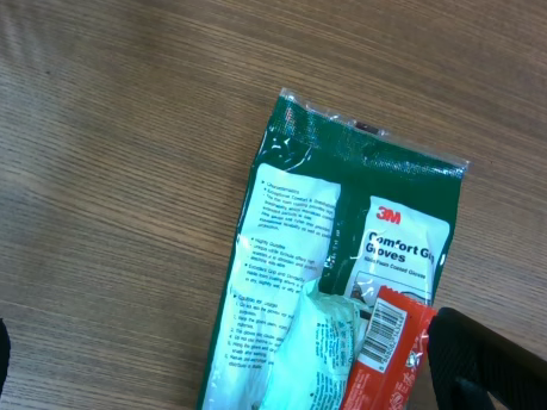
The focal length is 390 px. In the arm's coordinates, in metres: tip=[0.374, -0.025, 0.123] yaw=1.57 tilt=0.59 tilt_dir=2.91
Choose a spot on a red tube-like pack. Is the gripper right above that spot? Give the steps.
Red tube-like pack: at (395, 349)
Spot straight below the gripper: (192, 280)
Offset right in the picture ≈ 0.096 m
Offset up in the picture ≈ -0.029 m
Picture right, in the arm's axes = (cos(yaw), sin(yaw)) = (cos(1.57), sin(1.57)) = (0.001, 1.000)
Picture up, in the arm's axes = (-sin(yaw), cos(yaw)) = (-1.000, 0.001)
Move = offset right · picture right + offset up · picture up = 0.096 · (0.001, 1.000) + (-0.029) · (-1.000, 0.001) = (0.029, 0.096) m
New position = tip + move = (0.374, -0.025) + (0.029, 0.096) = (0.403, 0.071) m
Distance to move = √(0.029² + 0.096²) = 0.100 m
Lined up (within 0.02 m)? 0.100 ≥ 0.02, so no
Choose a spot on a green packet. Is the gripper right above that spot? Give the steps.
Green packet: at (349, 215)
Spot straight below the gripper: (192, 280)
Offset right in the picture ≈ 0.092 m
Offset up in the picture ≈ 0.038 m
Picture right, in the arm's axes = (cos(yaw), sin(yaw)) = (cos(1.57), sin(1.57)) = (0.001, 1.000)
Picture up, in the arm's axes = (-sin(yaw), cos(yaw)) = (-1.000, 0.001)
Move = offset right · picture right + offset up · picture up = 0.092 · (0.001, 1.000) + 0.038 · (-1.000, 0.001) = (-0.038, 0.092) m
New position = tip + move = (0.374, -0.025) + (-0.038, 0.092) = (0.336, 0.067) m
Distance to move = √((-0.038)² + 0.092²) = 0.100 m
Lined up (within 0.02 m)? 0.100 ≥ 0.02, so no
